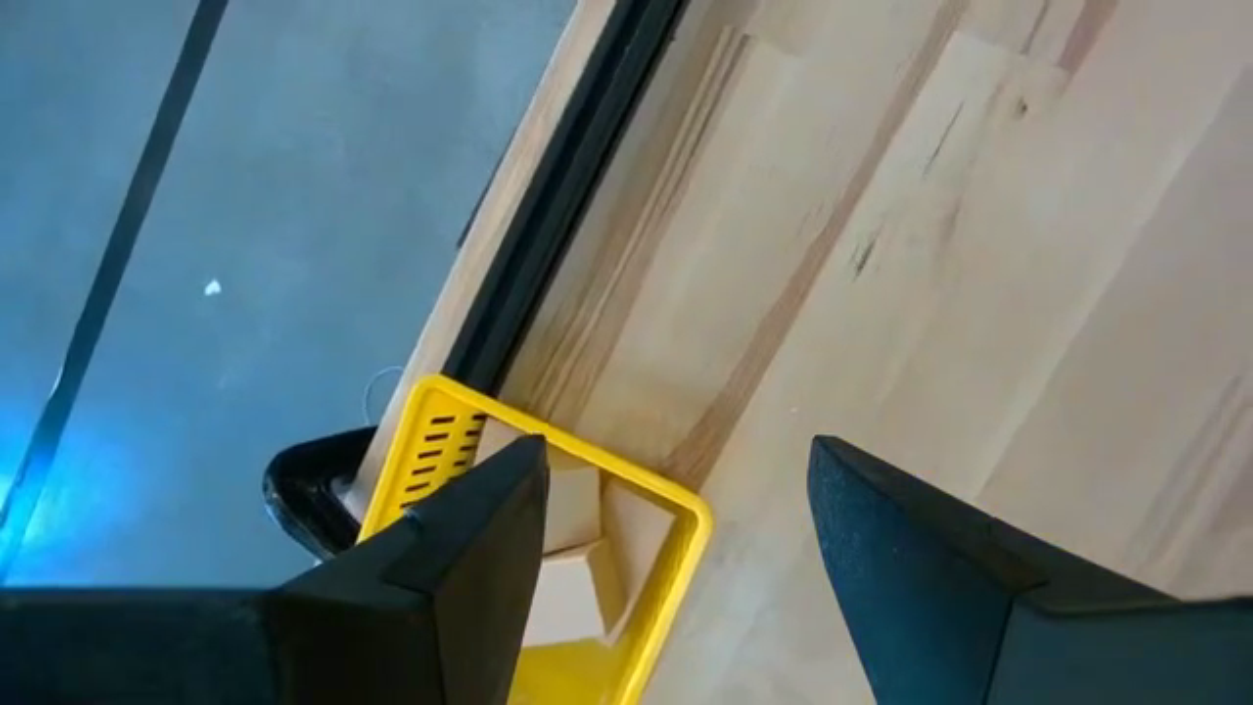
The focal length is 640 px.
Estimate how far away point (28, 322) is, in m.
1.517
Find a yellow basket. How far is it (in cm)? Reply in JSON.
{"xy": [584, 672], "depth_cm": 26.6}
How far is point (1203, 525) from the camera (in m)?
0.214
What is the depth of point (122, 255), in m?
1.422
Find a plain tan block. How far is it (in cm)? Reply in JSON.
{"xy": [580, 600], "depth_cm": 22.4}
